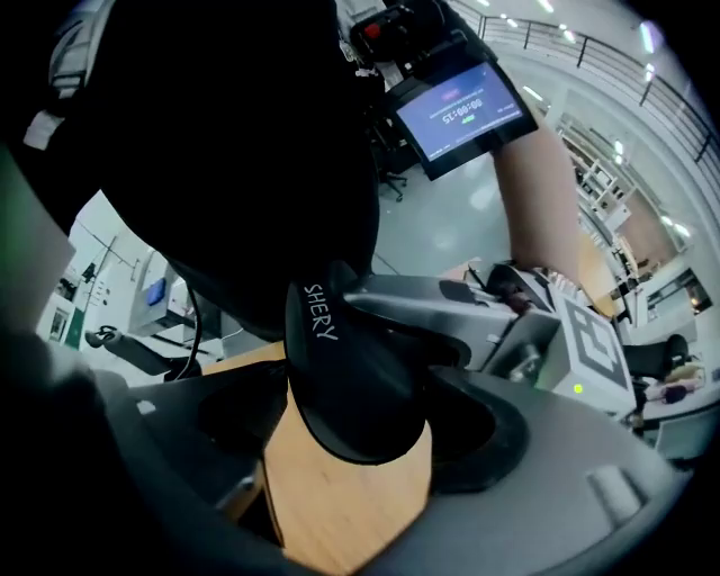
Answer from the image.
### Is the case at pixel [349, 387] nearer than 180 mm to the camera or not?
Yes.

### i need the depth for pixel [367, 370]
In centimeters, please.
9.1 cm.

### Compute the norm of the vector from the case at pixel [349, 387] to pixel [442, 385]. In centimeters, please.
5.0 cm.

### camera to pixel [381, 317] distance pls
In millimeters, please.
92 mm.

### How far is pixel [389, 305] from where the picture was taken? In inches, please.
3.5 in.

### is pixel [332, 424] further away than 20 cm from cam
No.

